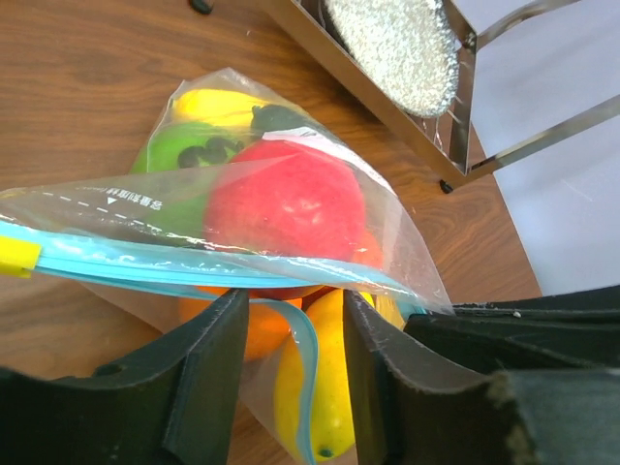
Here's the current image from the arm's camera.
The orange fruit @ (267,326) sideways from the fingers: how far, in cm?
1.7cm to the left
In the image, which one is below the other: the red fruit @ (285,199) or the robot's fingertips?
the robot's fingertips
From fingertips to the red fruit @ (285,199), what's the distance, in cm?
4.0cm
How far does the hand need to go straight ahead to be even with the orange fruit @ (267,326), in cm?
1.4cm
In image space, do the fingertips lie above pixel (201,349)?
yes
